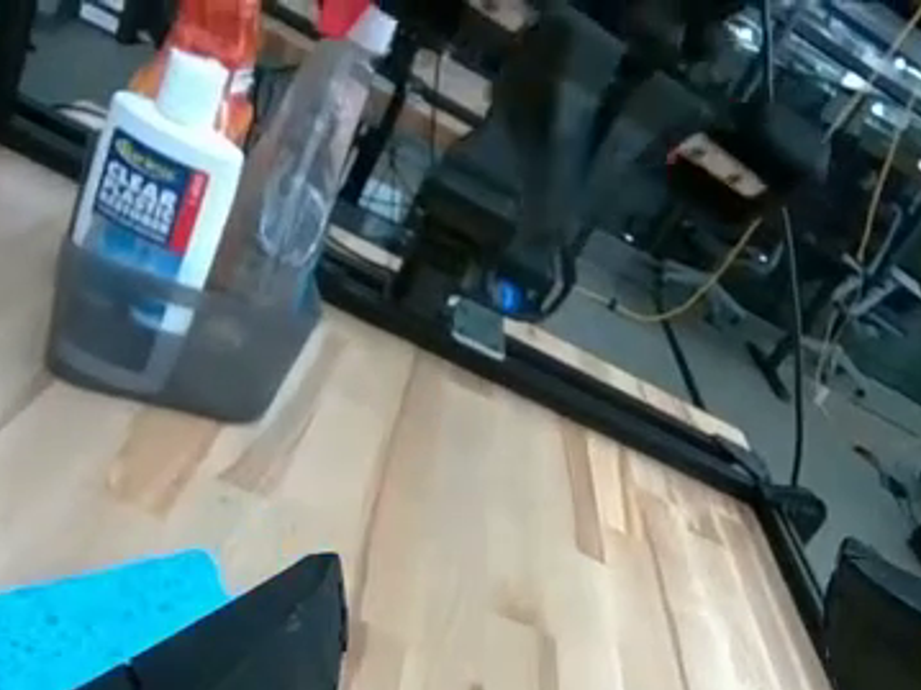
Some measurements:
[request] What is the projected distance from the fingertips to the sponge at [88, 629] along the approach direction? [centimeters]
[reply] 17.9 cm
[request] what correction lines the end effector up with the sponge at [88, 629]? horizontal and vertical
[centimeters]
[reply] 17.5 cm left, 11.8 cm down
